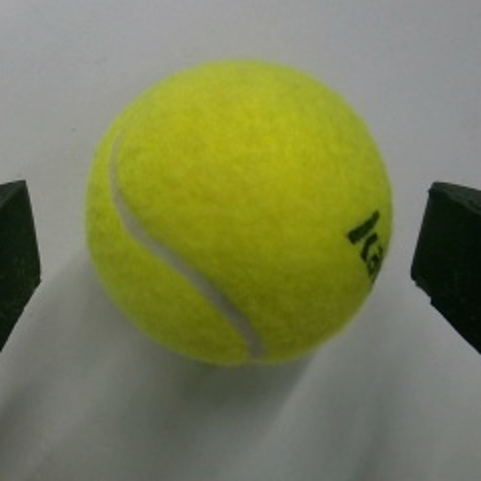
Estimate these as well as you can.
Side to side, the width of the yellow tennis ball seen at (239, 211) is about 5.8 cm.
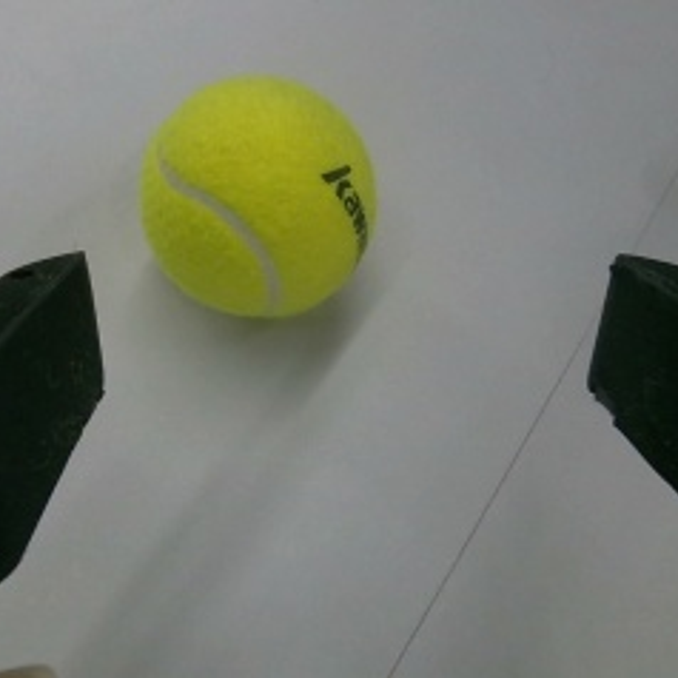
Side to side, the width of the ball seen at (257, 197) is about 6.1 cm.
